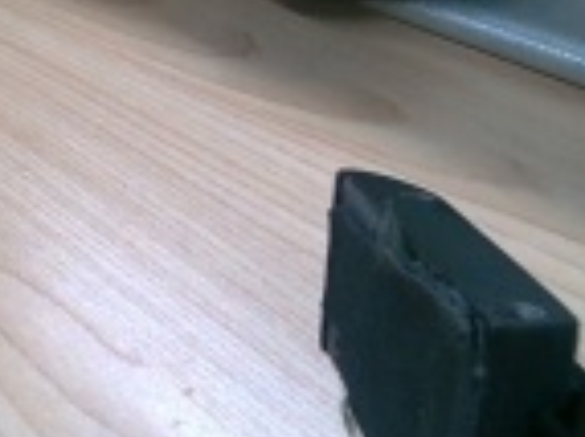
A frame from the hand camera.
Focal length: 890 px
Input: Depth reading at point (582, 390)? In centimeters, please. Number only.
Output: 8.0
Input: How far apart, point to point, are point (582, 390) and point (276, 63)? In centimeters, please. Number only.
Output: 19.0
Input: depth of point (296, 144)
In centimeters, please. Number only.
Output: 23.9
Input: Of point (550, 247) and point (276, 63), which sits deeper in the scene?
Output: point (276, 63)
